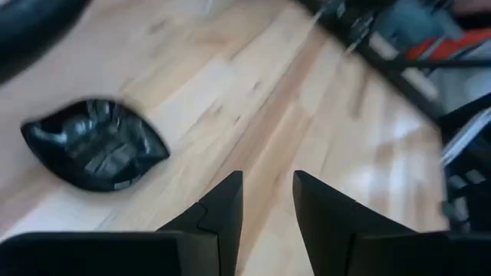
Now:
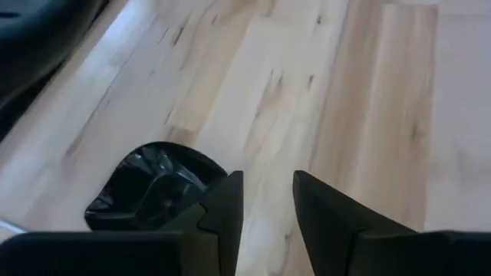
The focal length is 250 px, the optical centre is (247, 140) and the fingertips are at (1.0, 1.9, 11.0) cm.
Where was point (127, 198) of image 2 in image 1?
[62, 124]
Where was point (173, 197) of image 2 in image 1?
[119, 149]
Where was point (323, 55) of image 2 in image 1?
[250, 108]
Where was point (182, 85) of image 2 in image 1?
[148, 68]
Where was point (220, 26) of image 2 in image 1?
[192, 45]
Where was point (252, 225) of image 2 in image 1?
[165, 192]
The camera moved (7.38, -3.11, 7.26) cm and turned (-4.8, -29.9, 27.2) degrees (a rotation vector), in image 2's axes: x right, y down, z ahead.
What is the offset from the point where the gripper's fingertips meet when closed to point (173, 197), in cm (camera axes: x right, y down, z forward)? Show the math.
Same point in image 1: (119, 149)
Lens distortion: small
Without the rotation = (119, 149) rotated by (4.8, 29.9, -27.2) degrees = (266, 151)
Disparity in x = 266 − 173 = 93 px
Pixels from centre = 266 − 247 = 19 px
Depth = (focal length × move right − pixels from centre × move ahead) / disparity = (250 × 7.38 − 19 × 7.26) / 93 = (1845 − 137.94) / 93 = 1707.06 / 93 = 18.4 cm
Right of the camera = (x − centre x) × depth / focal length = (173 − 247) × 18.4 / 250 = -5.4 cm
Down from the camera = (y − centre y) × depth / focal length = (197 − 140) × 18.4 / 250 = 4.2 cm
From the fingertips = (right, down, depth) − fingertips = (-5.4, 4.2, 18.4) − (1.0, 1.9, 11.0) = (-6.4, 2.3, 7.4) cm
Is that point where the fingertips would close? no
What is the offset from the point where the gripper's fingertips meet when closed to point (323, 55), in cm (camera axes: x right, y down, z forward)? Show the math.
Same point in image 1: (250, 108)
Lens distortion: small
Without the rotation = (250, 108) rotated by (4.8, 29.9, -27.2) degrees = (366, 49)
Disparity in x = 366 − 323 = 43 px
Pixels from centre = 366 − 247 = 119 px
Depth = (focal length × move right − pixels from centre × move ahead) / disparity = (250 × 7.38 − 119 × 7.26) / 43 = (1845 − 863.94) / 43 = 981.06 / 43 = 22.8 cm
Right of the camera = (x − centre x) × depth / focal length = (323 − 247) × 22.8 / 250 = 6.9 cm
Down from the camera = (y − centre y) × depth / focal length = (55 − 140) × 22.8 / 250 = -7.8 cm
From the fingertips = (right, down, depth) − fingertips = (6.9, -7.8, 22.8) − (1.0, 1.9, 11.0) = (5.9, -9.7, 11.8) cm
Is that point where the fingertips would close? no
